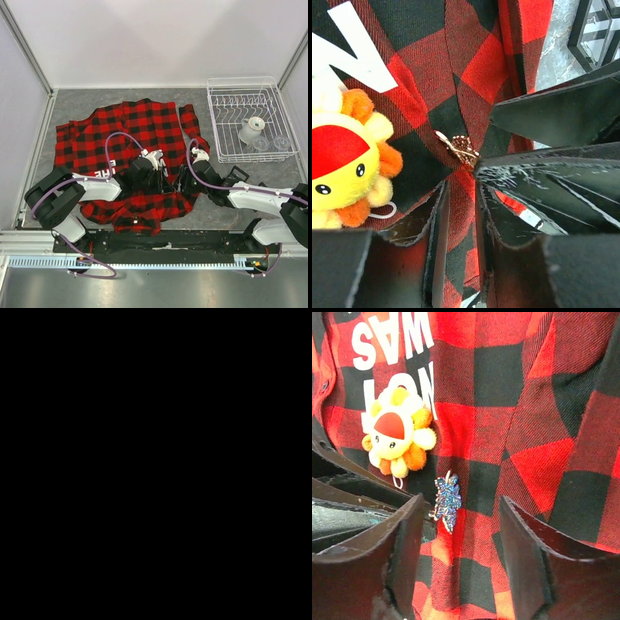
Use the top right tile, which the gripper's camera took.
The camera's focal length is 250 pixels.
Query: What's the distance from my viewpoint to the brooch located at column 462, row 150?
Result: That's 161 mm.
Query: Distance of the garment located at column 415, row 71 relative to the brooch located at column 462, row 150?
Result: Roughly 56 mm.
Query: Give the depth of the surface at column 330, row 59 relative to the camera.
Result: I'd estimate 105 mm.
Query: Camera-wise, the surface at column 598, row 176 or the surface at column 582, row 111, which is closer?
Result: the surface at column 598, row 176
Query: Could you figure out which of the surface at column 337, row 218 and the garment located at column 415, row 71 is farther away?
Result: Probably the garment located at column 415, row 71.
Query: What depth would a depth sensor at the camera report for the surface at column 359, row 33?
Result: Its depth is about 110 mm.
